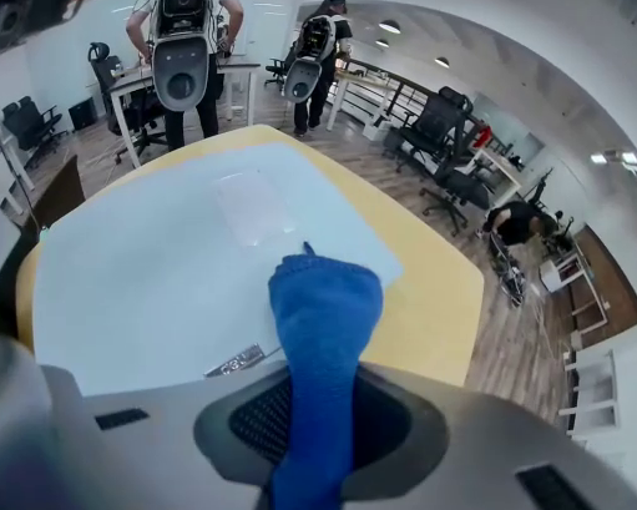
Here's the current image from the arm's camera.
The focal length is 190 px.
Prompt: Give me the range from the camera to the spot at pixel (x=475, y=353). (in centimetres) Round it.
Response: Around 99 centimetres

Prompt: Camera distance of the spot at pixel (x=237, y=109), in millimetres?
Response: Around 2208 millimetres

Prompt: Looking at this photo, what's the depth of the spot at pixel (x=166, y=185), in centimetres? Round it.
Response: Around 25 centimetres

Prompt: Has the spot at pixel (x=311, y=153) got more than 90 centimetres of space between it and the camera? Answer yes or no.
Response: No

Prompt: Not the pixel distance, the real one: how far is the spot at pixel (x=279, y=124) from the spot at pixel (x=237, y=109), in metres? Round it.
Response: Around 0.73 metres

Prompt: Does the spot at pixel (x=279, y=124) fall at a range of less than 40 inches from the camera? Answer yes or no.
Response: No

